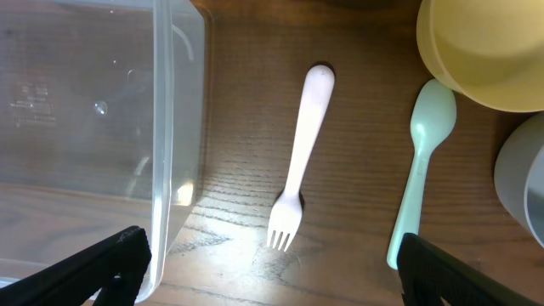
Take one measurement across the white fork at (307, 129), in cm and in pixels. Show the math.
Actual size ≈ 15.6 cm
Edge pixels: (278, 247), (324, 66)
Apparent size = sqrt((324 - 278)^2 + (247 - 66)^2) = 187 px
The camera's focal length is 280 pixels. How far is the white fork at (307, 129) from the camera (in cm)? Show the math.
Depth = focal length * actual size / apparent size = 280 * 15.6 / 187 = 23.4 cm
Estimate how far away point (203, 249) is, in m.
0.249
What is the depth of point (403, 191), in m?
0.226
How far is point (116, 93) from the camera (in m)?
0.224
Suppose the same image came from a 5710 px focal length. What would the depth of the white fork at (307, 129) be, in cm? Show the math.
Depth = focal length * actual size / apparent size = 5710 * 15.6 / 187 = 476.3 cm
